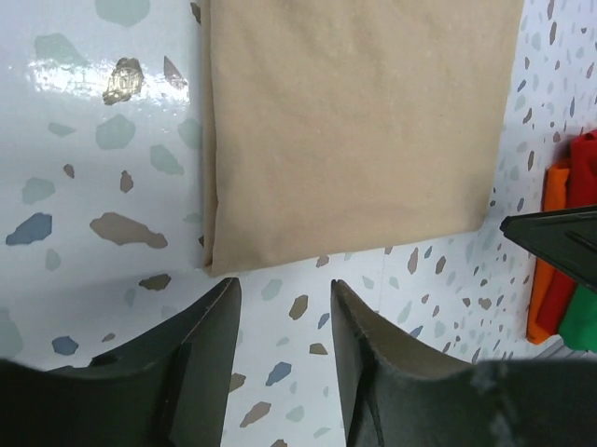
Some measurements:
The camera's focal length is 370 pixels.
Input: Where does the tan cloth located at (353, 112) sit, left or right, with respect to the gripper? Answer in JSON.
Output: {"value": "right"}
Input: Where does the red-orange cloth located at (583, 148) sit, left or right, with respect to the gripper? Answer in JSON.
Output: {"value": "right"}
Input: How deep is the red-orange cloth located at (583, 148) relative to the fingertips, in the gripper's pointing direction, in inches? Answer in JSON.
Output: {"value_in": 9.2}
